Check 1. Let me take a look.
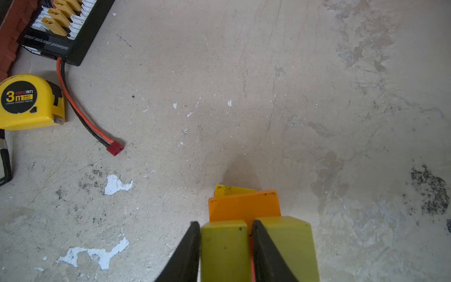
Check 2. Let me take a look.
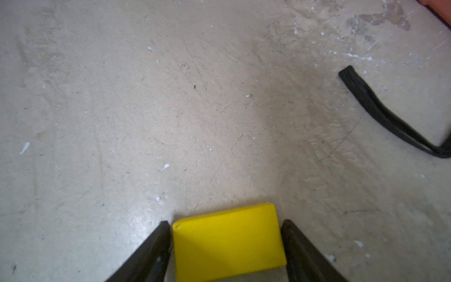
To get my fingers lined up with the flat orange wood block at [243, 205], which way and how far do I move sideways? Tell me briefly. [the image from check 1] My estimate is 16 mm right.
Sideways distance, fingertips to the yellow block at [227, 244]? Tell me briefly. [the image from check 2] Best guess: 2 mm right.
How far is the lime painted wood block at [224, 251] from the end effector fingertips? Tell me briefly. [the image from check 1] 11 mm, roughly.
